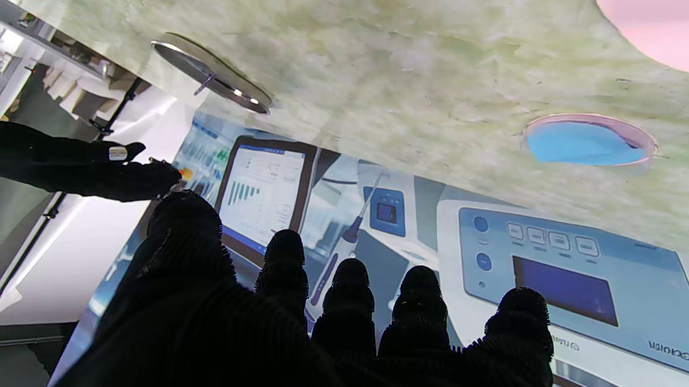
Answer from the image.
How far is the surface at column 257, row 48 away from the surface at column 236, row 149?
Straight line: 72.0 cm.
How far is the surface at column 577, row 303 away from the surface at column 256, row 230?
Straight line: 71.7 cm.
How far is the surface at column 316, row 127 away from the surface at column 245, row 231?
Straight line: 44.4 cm.
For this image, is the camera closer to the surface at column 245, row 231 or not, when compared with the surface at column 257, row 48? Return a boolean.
false
